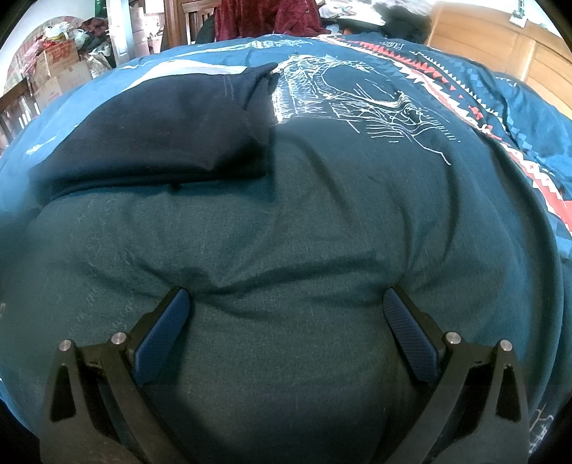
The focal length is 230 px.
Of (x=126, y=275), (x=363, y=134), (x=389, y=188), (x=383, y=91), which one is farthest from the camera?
(x=383, y=91)

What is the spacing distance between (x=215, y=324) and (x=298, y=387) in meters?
0.047

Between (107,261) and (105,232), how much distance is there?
0.025 m

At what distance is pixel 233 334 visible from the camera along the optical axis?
9.2cm

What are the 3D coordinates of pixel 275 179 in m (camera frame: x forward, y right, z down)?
(0.146, -0.007, -0.035)

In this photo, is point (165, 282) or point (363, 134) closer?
point (165, 282)

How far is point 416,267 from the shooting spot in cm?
10.7

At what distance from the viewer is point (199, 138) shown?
14.9 cm

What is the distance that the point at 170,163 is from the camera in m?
0.134

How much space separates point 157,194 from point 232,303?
9.4 cm

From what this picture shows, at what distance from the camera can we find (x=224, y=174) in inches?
5.58

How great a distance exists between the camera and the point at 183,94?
204 mm

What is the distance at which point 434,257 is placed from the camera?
0.354ft

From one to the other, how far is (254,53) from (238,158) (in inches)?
18.41

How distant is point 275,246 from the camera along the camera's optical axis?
0.117 m

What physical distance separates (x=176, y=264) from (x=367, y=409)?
0.117m

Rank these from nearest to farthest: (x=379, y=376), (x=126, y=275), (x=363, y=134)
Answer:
(x=379, y=376), (x=126, y=275), (x=363, y=134)

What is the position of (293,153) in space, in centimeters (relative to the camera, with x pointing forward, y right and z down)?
(16.1, 0.5, -5.9)

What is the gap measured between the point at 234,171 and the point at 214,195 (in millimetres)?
21

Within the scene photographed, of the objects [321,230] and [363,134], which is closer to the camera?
[321,230]

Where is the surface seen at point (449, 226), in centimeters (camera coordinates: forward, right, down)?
(11.5, 10.3, -0.3)

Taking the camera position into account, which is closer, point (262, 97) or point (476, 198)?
point (476, 198)

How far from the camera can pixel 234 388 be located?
0.255 feet
